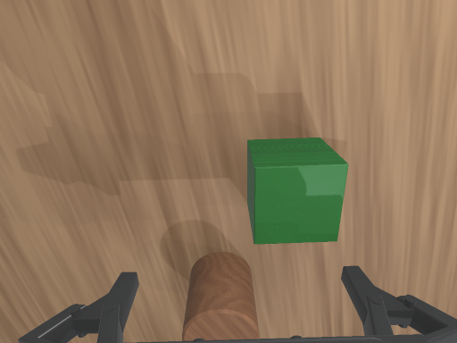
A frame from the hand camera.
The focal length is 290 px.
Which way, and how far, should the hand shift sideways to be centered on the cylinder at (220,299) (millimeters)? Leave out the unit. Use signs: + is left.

+10

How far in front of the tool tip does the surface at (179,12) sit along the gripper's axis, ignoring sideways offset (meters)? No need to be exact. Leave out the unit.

0.05

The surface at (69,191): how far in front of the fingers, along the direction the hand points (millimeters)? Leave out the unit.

51

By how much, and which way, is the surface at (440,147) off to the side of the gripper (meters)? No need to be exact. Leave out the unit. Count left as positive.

-0.13

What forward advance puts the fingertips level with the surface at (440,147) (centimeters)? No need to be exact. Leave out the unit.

5

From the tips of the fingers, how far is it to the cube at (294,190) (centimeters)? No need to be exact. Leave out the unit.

5

